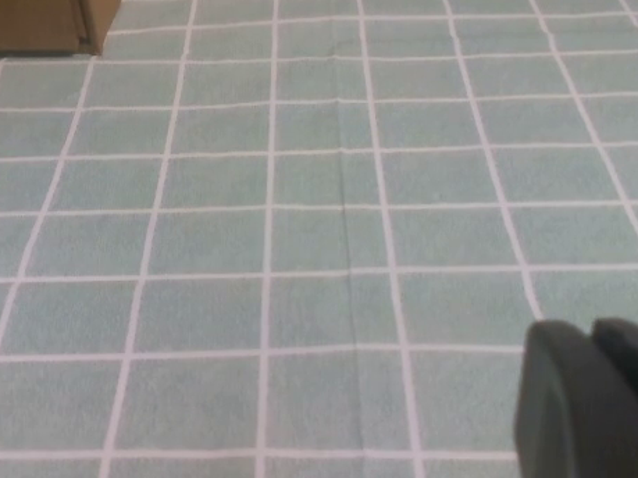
Which lies at the greater depth: the spot at pixel [520, 235] or the spot at pixel [131, 477]? Answer: the spot at pixel [520, 235]
Which lies at the greater depth: the spot at pixel [445, 92] or the spot at pixel [635, 321]? Answer: the spot at pixel [445, 92]
Which lies at the greater depth: the spot at pixel [143, 86] or the spot at pixel [509, 250]? Answer: the spot at pixel [143, 86]
What depth would a depth sensor at the camera report for the spot at pixel [314, 88]? Answer: 41.3 centimeters
Could you work out the distance between the spot at pixel [520, 235] and the spot at pixel [143, 86]? Answer: 20.0 centimeters
How far do you reckon the spot at pixel [314, 88] is from the spot at pixel [509, 250]? Answer: 13.9 centimeters
